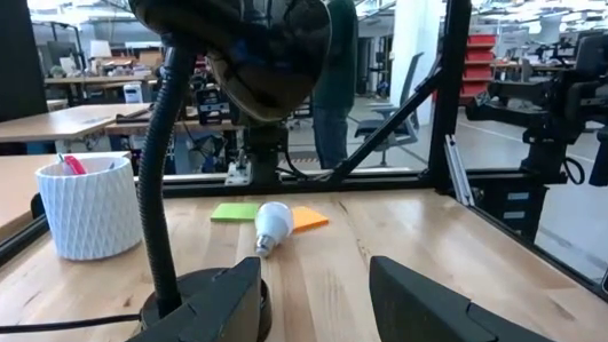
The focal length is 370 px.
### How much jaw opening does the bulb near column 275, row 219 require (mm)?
About 51 mm.

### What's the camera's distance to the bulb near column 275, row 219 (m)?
About 0.519 m.

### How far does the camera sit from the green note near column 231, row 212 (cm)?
About 64.2 cm.

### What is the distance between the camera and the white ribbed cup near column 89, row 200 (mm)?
About 458 mm.

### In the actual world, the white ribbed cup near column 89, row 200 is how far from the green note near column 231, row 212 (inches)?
About 9.4 in.

